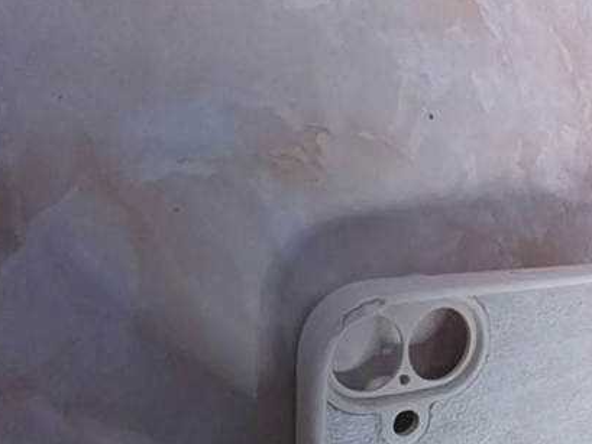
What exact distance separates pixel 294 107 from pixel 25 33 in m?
0.050

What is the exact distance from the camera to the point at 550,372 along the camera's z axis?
136 mm

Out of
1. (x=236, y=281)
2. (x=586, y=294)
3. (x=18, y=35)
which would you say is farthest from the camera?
(x=586, y=294)

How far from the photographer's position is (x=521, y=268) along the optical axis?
0.133 metres

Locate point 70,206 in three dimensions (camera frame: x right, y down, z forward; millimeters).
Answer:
(-35, -3, 75)

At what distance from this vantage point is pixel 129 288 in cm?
8.1

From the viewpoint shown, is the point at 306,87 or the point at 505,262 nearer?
the point at 306,87

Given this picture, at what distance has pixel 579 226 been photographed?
150mm

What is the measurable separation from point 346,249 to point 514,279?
52 mm

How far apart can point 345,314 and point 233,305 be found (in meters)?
0.023

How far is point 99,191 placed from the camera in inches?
3.05

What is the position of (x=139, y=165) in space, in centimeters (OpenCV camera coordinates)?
(-2.5, -0.9, 8.1)

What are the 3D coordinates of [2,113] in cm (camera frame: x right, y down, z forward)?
(-4.5, -1.7, 6.9)

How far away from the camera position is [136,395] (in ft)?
0.267

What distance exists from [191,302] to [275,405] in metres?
0.027

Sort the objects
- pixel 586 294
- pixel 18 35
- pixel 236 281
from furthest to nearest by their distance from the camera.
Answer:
pixel 586 294 → pixel 236 281 → pixel 18 35

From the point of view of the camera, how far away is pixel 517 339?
0.127 metres

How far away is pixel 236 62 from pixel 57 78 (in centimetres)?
3.2

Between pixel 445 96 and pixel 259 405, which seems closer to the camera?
pixel 259 405

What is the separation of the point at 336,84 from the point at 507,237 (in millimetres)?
65

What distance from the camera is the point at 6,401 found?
70 mm

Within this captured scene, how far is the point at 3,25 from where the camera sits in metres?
0.068
